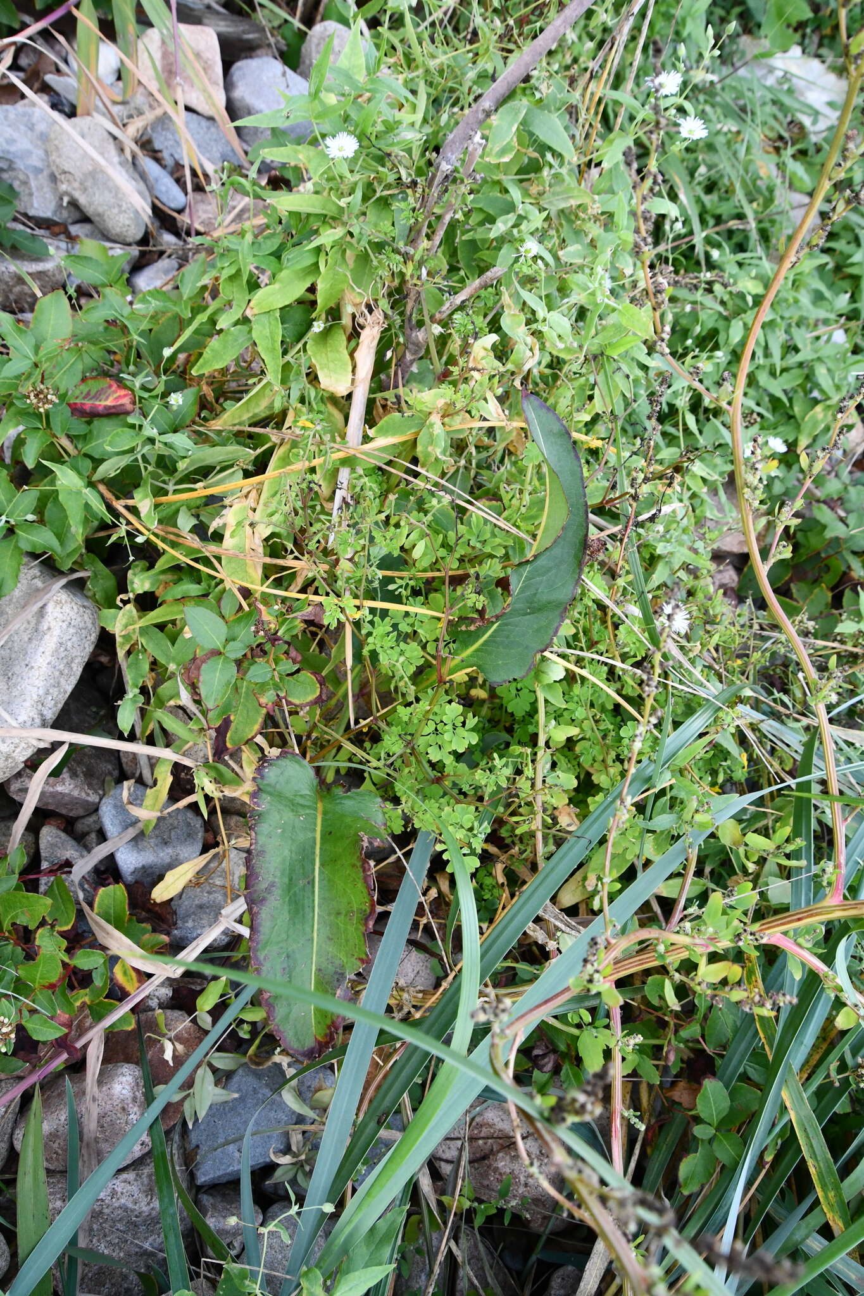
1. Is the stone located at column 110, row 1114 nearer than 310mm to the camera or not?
no
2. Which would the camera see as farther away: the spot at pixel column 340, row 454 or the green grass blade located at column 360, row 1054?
the spot at pixel column 340, row 454
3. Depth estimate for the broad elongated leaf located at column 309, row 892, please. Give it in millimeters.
~537mm
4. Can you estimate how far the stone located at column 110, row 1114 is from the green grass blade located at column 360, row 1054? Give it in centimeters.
~16.8cm
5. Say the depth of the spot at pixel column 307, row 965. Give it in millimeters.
~523mm
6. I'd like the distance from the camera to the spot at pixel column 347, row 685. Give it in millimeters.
~604mm
